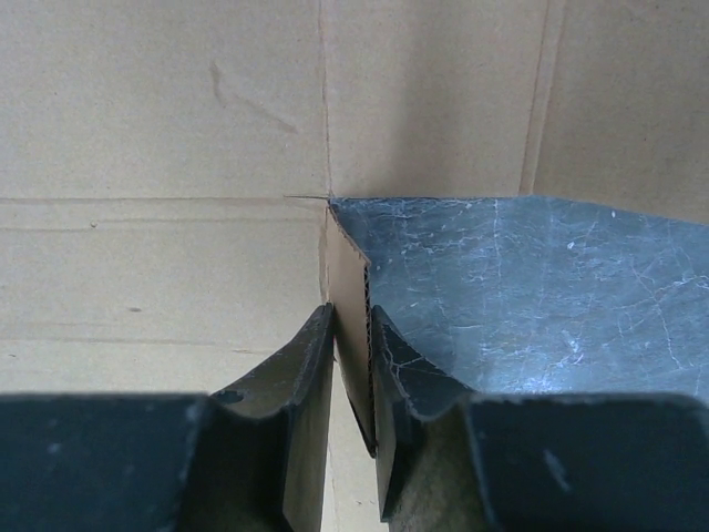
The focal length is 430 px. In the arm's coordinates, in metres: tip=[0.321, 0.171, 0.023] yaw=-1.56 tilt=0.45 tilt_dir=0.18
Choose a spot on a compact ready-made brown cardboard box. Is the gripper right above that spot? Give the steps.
Compact ready-made brown cardboard box: at (181, 133)
Going straight down, the gripper lands at: (349, 316)
Offset right in the picture ≈ -0.054 m
Offset up in the picture ≈ 0.060 m
Picture right, in the arm's axes = (cos(yaw), sin(yaw)) = (cos(-1.56), sin(-1.56)) = (0.011, -1.000)
Picture up, in the arm's axes = (-sin(yaw), cos(yaw)) = (1.000, 0.011)
Move = offset right * picture right + offset up * picture up = -0.054 * (0.011, -1.000) + 0.060 * (1.000, 0.011) = (0.059, 0.055) m
Goal = tip + move = (0.321, 0.171) + (0.059, 0.055) = (0.380, 0.226) m
Distance to move = sqrt(0.059^2 + 0.055^2) = 0.081 m
Lined up (within 0.02 m)? 0.081 >= 0.02, so no
